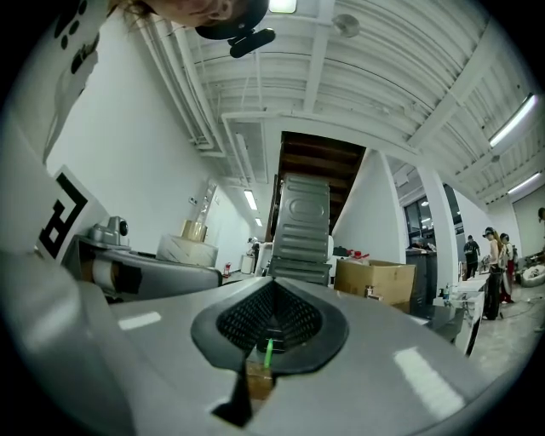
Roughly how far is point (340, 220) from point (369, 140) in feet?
4.857

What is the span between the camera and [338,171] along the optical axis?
1.826m

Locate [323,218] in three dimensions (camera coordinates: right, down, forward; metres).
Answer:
(0.430, 0.025, 1.110)

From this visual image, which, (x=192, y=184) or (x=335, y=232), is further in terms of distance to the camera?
(x=335, y=232)

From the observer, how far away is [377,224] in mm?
1340

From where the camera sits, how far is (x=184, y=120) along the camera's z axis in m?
1.215

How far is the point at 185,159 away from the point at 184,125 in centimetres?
48.0

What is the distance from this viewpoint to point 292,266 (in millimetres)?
985

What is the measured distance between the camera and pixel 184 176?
62.83 inches

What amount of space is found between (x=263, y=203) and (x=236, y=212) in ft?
2.973

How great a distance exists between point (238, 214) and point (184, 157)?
2625mm

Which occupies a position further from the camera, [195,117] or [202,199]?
[202,199]

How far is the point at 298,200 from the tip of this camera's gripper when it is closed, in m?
1.094

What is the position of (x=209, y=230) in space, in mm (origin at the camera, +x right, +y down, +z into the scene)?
(-1325, 300, 2446)

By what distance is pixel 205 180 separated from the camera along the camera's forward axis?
7.055 ft

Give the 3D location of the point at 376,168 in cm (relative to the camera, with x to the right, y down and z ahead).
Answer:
(138.6, -64.8, 142.7)

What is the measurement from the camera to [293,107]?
4.338ft

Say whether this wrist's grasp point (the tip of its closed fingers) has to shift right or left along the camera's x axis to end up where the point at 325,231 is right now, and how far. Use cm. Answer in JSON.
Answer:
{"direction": "right", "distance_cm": 44.9}

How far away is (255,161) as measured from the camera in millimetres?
2365

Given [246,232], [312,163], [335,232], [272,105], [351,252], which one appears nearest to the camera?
[351,252]

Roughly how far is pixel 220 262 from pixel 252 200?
6.186 feet

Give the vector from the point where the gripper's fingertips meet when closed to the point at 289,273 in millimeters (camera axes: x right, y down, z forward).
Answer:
(126, 410, 862)

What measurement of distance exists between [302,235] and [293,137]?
4.596 ft

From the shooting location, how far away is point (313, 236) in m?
1.062

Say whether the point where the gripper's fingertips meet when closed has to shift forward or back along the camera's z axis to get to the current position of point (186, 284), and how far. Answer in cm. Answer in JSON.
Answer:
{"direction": "back", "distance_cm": 3.0}

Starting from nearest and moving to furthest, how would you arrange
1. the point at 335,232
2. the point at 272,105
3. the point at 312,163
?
the point at 272,105, the point at 312,163, the point at 335,232

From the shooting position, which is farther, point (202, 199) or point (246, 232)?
point (246, 232)
